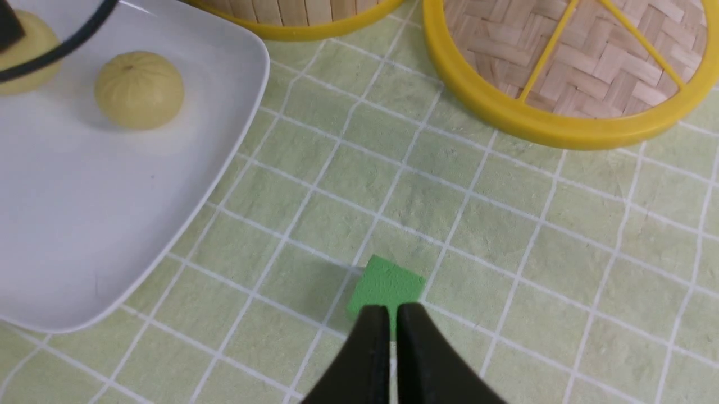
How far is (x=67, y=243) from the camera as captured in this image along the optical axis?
332 millimetres

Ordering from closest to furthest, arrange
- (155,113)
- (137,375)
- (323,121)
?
(137,375) < (155,113) < (323,121)

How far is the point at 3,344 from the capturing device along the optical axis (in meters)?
0.312

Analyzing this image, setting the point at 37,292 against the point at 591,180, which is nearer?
the point at 37,292

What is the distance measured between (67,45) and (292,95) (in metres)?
0.166

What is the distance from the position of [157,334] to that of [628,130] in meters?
0.337

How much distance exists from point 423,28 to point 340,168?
134 millimetres

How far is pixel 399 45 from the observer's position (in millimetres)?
400

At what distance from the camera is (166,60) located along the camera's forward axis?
13.92 inches

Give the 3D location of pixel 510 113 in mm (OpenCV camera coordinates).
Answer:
(99, -69, 357)

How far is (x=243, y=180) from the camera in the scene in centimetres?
35.5

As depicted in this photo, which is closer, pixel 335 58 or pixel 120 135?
pixel 120 135

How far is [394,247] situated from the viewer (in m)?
0.335

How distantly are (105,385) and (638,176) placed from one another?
36.9cm

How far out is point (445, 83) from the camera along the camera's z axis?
38.3cm

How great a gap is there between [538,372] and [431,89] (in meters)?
0.211

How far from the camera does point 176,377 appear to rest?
305 millimetres

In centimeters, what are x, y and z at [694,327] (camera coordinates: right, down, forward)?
(19.9, 7.2, 31.4)

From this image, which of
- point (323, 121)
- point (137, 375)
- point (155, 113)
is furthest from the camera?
point (323, 121)

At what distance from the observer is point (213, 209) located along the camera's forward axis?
34.6 centimetres

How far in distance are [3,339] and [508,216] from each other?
328 millimetres

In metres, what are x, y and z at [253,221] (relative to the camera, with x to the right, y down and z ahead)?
(-0.079, 0.007, 0.343)
